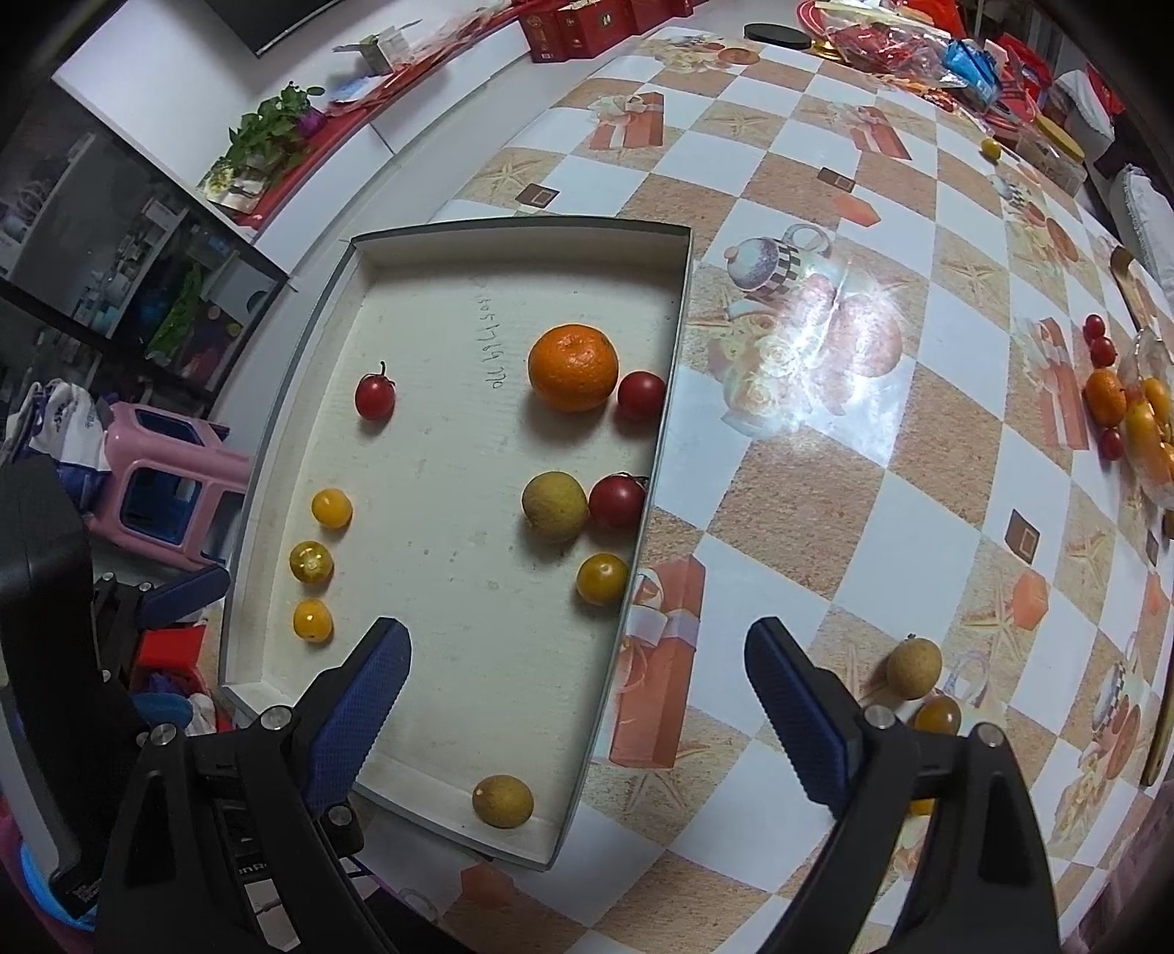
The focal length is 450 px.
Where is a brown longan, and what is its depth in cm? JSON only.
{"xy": [555, 505], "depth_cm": 17.3}
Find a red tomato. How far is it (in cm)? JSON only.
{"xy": [374, 396], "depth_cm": 21.0}
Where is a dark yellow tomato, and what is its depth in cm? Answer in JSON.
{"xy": [936, 716], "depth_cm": 12.7}
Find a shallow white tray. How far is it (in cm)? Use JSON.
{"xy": [513, 243], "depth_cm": 21.7}
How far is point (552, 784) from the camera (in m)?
0.173
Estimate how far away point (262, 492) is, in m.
0.211
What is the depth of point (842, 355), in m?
0.185
